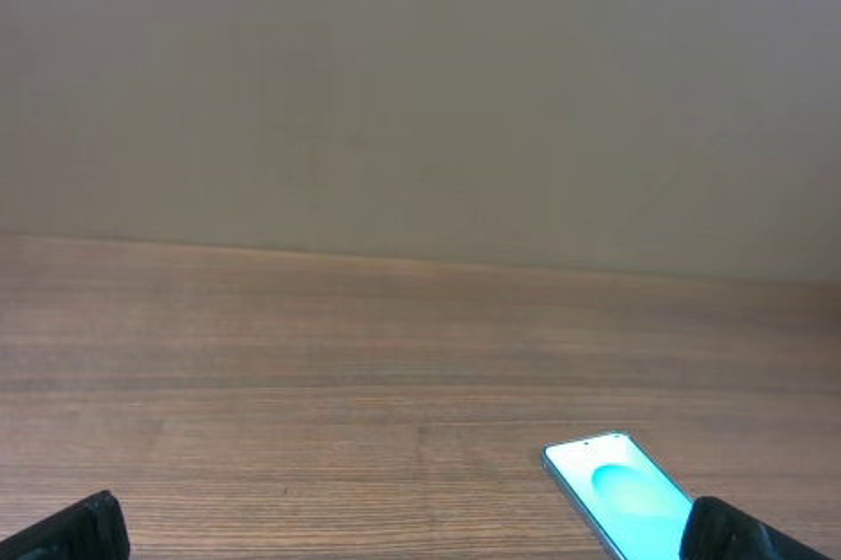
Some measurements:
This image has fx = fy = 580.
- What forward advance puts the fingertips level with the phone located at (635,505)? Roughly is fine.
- 0.19 meters
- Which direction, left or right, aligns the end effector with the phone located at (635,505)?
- right
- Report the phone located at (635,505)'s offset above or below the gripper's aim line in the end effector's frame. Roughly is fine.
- down: 0.18 meters
